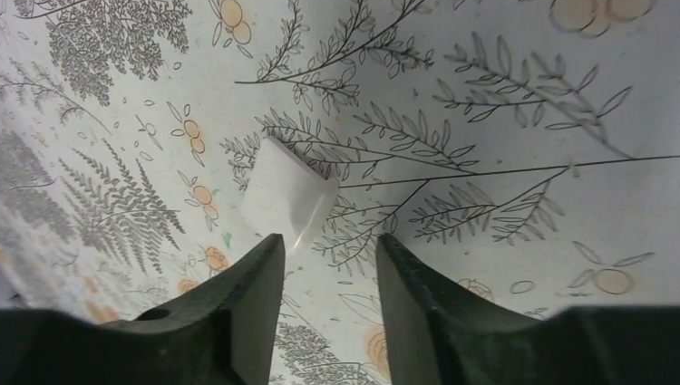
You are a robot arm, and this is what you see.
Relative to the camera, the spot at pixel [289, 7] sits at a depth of 12.5 centimetres.
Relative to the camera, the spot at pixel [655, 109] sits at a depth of 9.1 centimetres.
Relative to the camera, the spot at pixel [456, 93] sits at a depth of 11.2 centimetres.
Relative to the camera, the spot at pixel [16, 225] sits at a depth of 39.0 centimetres.
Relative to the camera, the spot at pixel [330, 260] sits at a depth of 17.3 centimetres.
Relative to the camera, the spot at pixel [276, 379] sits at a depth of 25.7 centimetres.
